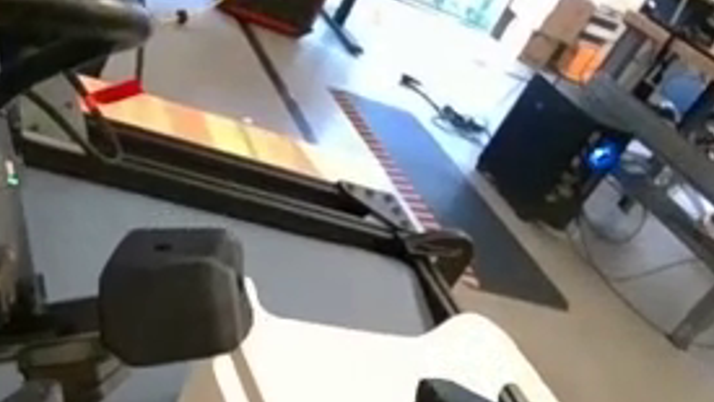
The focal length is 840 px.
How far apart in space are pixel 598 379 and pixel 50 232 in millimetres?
2378

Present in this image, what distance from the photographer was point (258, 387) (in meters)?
0.359

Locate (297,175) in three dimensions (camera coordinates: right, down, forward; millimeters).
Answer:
(-53, -21, 726)

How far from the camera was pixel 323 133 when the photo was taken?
10.931 ft

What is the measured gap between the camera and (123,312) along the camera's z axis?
22.9 centimetres

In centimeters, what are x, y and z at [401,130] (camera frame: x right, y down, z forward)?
(16.9, -29.4, 380.2)

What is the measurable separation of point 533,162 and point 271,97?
1110 millimetres

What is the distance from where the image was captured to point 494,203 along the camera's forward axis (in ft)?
11.742

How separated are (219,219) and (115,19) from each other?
0.492m

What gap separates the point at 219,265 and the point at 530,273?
9.776ft

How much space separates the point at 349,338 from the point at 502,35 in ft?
16.035

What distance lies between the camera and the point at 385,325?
0.616 meters

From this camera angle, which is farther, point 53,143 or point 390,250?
point 390,250

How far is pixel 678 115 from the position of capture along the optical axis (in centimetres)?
399.1

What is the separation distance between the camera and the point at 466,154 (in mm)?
3926

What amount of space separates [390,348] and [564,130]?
3.265 meters

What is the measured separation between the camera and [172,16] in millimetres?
3582

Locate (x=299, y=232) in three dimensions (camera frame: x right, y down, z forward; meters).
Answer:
(-0.047, 0.025, 0.674)

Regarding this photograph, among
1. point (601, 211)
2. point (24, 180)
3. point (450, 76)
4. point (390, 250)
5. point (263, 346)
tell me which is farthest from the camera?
point (450, 76)

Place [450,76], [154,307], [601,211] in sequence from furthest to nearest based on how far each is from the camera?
[450,76], [601,211], [154,307]

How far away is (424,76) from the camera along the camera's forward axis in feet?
14.535

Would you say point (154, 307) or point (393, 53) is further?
point (393, 53)

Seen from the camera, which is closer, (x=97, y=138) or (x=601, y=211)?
(x=97, y=138)
